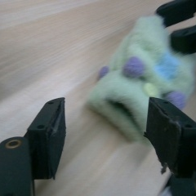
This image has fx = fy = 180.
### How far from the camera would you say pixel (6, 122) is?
Approximately 11.9 centimeters.

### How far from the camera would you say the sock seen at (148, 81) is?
Approximately 13.7 centimeters.

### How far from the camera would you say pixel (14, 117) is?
Approximately 12.2 centimeters.

